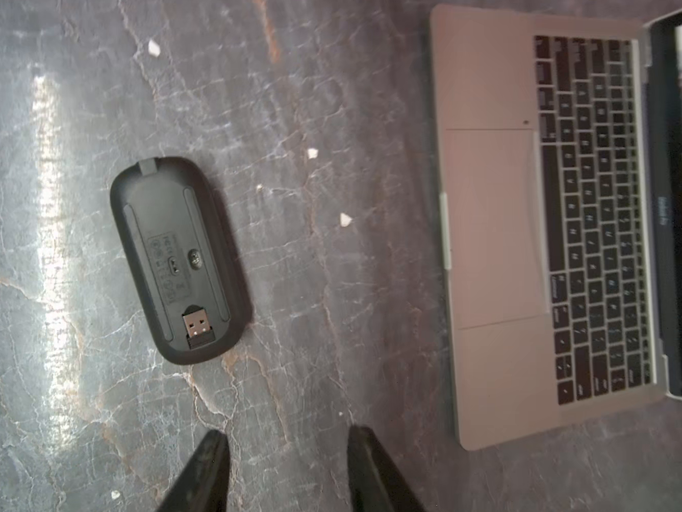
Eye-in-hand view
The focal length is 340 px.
In camera coordinates, point x=410, y=447 has a depth of ten inches.
The estimated depth of point x=439, y=63 from the camera is eleven inches.
Point x=188, y=213 sits seven inches from the camera.
The camera is separated from point x=338, y=278 by ten inches.
Point x=42, y=92 is at a depth of seven inches.
A straight line from point x=326, y=498 to point x=439, y=63 would be twelve inches long.
From the viewpoint of this photo, point x=326, y=498 is nine inches away.
